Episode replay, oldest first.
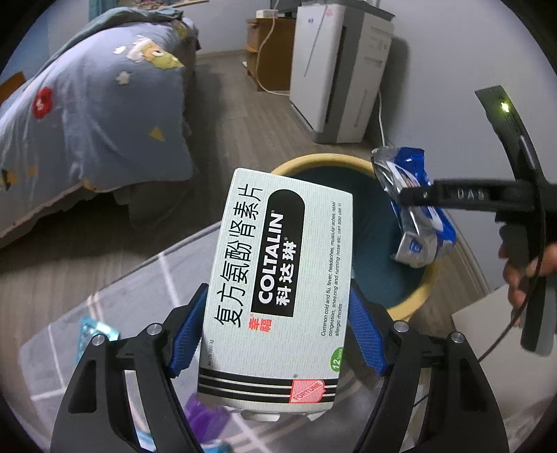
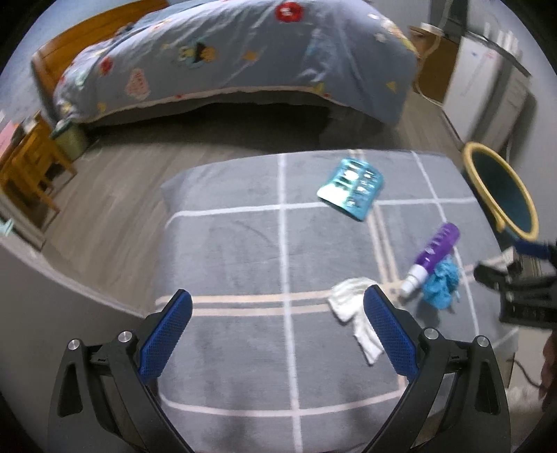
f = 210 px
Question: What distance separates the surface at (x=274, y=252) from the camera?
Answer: 246 mm

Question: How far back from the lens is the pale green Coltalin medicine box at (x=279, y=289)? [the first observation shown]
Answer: 97 mm

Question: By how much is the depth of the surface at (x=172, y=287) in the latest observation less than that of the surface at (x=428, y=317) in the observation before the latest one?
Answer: 196 mm

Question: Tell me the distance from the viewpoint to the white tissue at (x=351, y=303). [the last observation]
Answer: 204 mm

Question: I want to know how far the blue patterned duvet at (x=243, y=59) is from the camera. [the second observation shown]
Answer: 467 mm

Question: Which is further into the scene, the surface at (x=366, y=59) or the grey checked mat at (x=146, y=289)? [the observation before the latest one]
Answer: the surface at (x=366, y=59)

